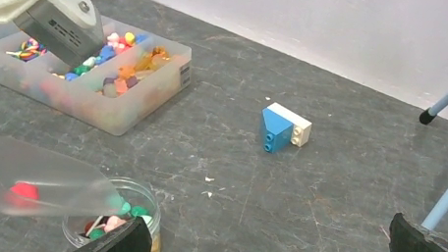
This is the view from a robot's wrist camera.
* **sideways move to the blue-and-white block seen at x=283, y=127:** 1.5 centimetres right
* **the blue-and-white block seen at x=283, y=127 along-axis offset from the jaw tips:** 32.0 centimetres
